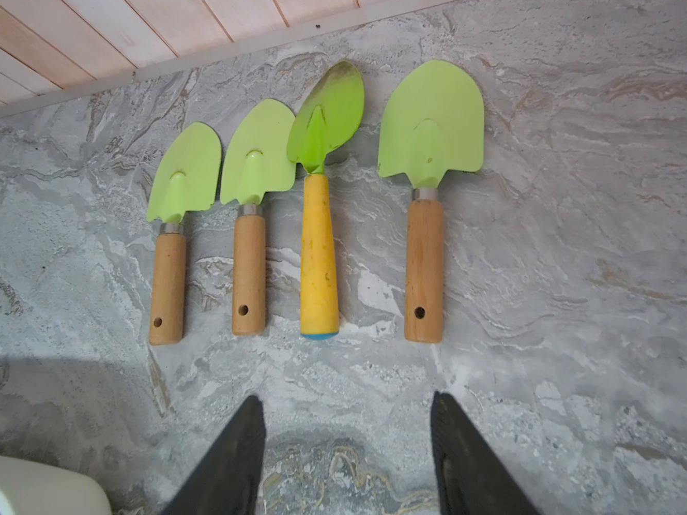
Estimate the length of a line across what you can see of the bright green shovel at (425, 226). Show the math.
Physical span ≈ 18.9 cm
Edge pixels: (418, 341), (437, 60)
Span in the image = √((437 - 418)² + (341 - 60)²) = 282 px
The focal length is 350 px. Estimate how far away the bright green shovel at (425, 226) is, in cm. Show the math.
Distance = focal length × physical span / span in the image = 350 × 18.9 / 282 = 23.5 cm
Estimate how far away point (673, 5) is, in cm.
22.2
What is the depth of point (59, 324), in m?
0.32
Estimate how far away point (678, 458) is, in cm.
16.6
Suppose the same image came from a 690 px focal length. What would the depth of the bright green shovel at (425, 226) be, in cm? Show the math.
Distance = focal length × physical span / span in the image = 690 × 18.9 / 282 = 46.2 cm
